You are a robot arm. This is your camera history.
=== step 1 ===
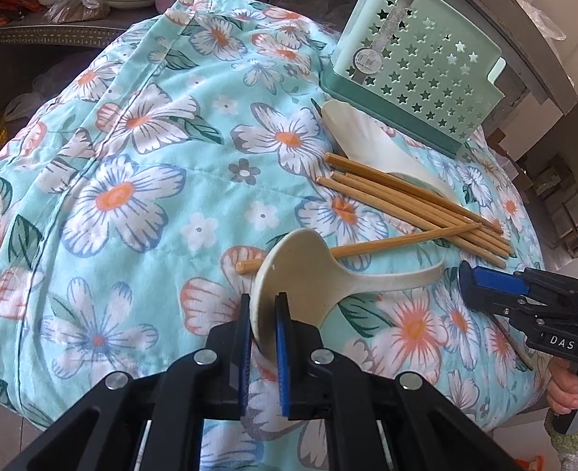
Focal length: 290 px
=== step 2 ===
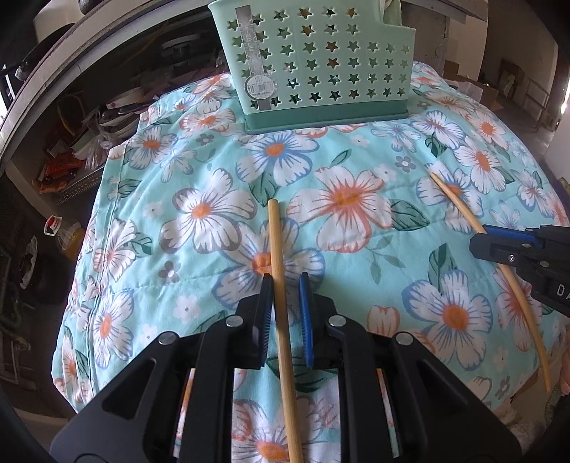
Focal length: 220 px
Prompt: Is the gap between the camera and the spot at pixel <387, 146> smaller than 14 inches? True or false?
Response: true

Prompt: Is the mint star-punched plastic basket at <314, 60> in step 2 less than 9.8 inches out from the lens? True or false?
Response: true

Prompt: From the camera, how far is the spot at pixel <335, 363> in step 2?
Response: around 3 inches

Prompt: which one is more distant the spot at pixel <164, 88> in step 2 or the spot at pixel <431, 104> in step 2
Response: the spot at pixel <164, 88> in step 2

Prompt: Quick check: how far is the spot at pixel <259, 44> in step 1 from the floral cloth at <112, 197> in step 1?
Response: around 9 inches

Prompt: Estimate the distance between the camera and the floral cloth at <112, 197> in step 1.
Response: around 5 inches

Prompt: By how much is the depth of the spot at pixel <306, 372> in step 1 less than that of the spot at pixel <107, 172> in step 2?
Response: 4 inches

